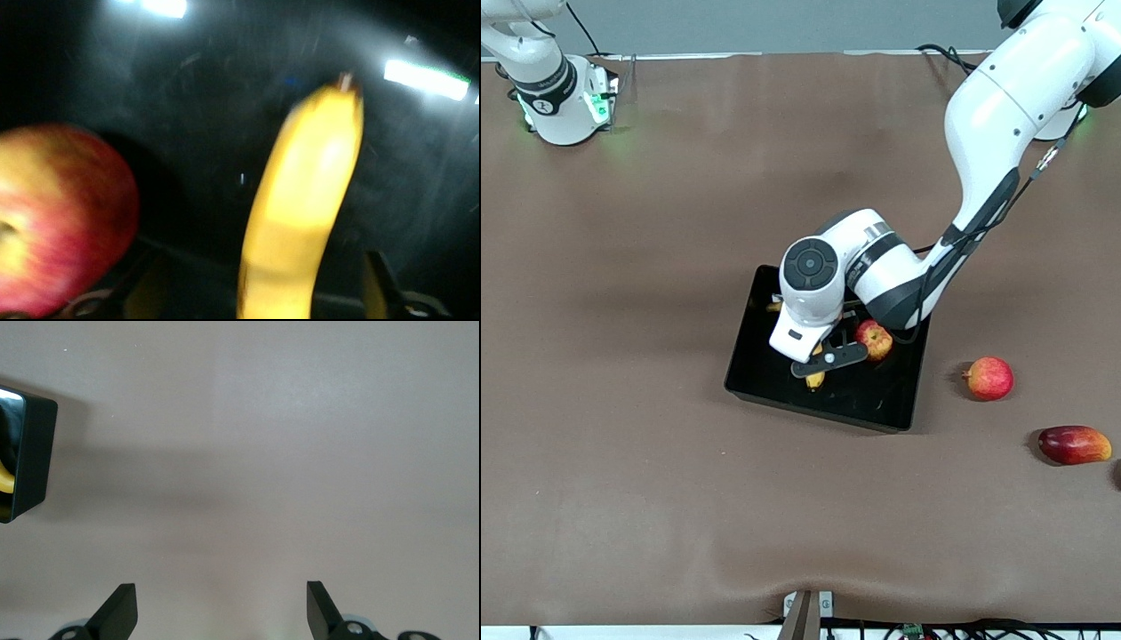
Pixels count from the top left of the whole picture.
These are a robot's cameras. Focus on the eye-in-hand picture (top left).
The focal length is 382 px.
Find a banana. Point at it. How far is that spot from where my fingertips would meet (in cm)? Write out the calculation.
Where the fingertips would meet: pixel (264, 275), depth ~ 16.4 cm
Banana: pixel (298, 215), depth ~ 14.8 cm
Ahead = object depth - fingertip depth = 14.8 - 16.4 = -1.6 cm
Right of the fingertips ~ 1.5 cm
Down from the fingertips ~ -3.0 cm
Straight-line distance = sqrt(ahead**2 + right**2 + down**2) = sqrt((-1.6)**2 + 1.5**2 + (-3.0)**2) = 3.7 cm
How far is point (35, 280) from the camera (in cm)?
13.1
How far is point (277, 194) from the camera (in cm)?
14.8
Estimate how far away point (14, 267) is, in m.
0.13
